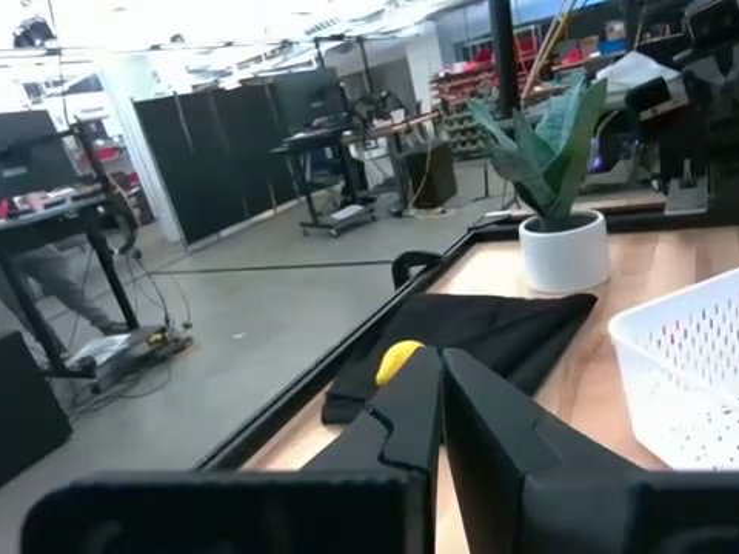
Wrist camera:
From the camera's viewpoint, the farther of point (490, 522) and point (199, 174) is point (199, 174).
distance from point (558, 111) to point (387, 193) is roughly 451 cm
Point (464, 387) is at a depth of 8 cm.
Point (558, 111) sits 60 cm from the camera.
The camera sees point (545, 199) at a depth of 59 cm.
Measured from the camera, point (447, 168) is 454 cm away.
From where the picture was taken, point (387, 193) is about 506 cm away.
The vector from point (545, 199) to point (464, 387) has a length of 55 cm.
